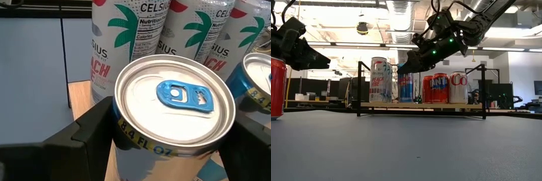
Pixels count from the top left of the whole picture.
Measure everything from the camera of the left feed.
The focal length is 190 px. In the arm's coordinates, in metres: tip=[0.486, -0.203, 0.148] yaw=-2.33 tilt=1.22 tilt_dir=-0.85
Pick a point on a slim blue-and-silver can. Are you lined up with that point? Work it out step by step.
Slim blue-and-silver can: pixel (172, 116)
Spot straight below the gripper: (165, 110)
Gap right in the image ≈ -0.006 m (as if seen from straight overhead; perspective puts the point's pixel right of the landing spot)
Gap up in the image ≈ -0.021 m
Image right, in the arm's axes = (cos(yaw), sin(yaw)) = (cos(-2.33), sin(-2.33)) = (-0.688, -0.725)
Image up, in the arm's axes = (-sin(yaw), cos(yaw)) = (0.725, -0.688)
Move = gap right × image right + gap up × image up = -0.006 × (-0.688, -0.725) + (-0.021) × (0.725, -0.688) = (-0.011, 0.019) m
New position = tip + move = (0.486, -0.203) + (-0.011, 0.019) = (0.475, -0.184) m
Length of the move = √((-0.011)² + 0.019²) = 0.022 m
Lined up (within 0.02 m)? 0.022 ≥ 0.02, so no
